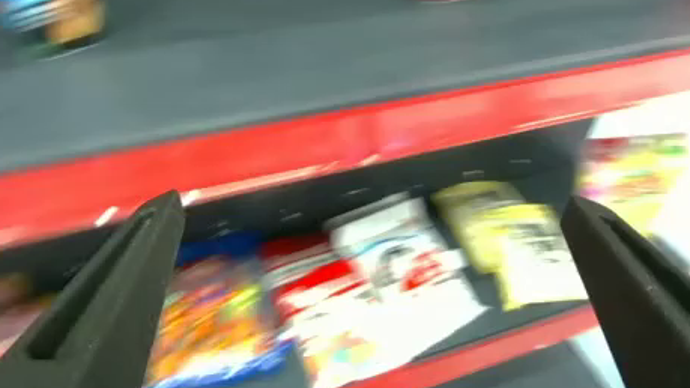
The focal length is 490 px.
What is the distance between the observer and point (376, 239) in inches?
28.10

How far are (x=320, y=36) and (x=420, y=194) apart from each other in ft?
1.54

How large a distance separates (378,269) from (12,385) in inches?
24.52

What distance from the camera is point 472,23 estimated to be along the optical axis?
1.454ft

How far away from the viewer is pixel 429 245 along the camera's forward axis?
715 mm

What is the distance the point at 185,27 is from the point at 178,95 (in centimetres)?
12.1

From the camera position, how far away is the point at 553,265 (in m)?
0.72

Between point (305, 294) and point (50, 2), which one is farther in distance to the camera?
point (305, 294)

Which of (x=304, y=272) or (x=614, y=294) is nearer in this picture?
(x=614, y=294)

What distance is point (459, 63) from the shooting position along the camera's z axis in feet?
1.25

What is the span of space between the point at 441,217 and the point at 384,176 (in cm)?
12.1

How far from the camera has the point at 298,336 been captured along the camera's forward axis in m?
0.63

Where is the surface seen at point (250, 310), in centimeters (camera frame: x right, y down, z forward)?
(-12.7, 15.7, 64.0)

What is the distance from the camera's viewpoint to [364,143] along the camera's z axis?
350 mm

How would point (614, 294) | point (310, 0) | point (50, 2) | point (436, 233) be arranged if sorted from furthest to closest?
point (436, 233)
point (310, 0)
point (50, 2)
point (614, 294)

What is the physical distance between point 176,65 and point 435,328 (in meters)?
0.46

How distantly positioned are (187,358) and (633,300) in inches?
22.94

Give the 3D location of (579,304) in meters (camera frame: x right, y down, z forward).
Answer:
(0.338, 0.161, 0.695)

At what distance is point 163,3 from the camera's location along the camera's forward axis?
492mm

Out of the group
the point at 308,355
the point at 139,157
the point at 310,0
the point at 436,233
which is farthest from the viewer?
the point at 436,233

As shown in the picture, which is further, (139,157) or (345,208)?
(345,208)

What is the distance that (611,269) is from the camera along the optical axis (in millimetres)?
107

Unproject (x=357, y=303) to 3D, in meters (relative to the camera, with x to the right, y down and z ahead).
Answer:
(0.015, 0.148, 0.643)
